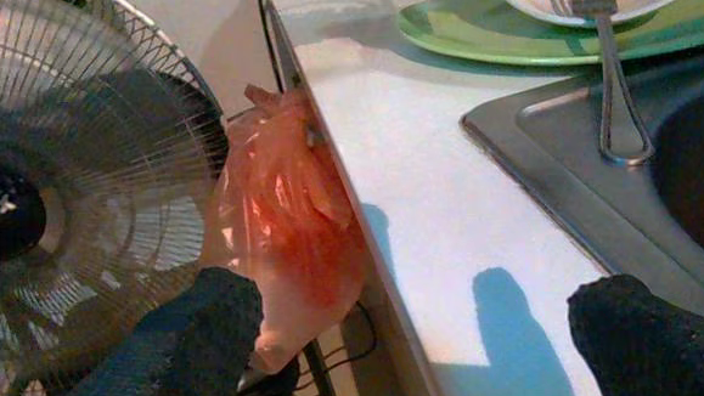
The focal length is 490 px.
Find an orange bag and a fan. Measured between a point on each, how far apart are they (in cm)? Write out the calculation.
Orange bag: pixel (292, 215), depth: about 48.7 cm
Fan: pixel (84, 193), depth: about 50.7 cm
Difference across the image: about 22.4 cm
Depth difference = 50.7 - 48.7 = 2.0 cm
Total distance = sqrt(difference across the image^2 + depth difference^2) = sqrt(22.4^2 + 2.0^2) = 22.5 cm
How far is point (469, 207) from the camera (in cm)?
20.6
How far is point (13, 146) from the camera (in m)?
0.456
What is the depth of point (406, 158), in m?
0.247
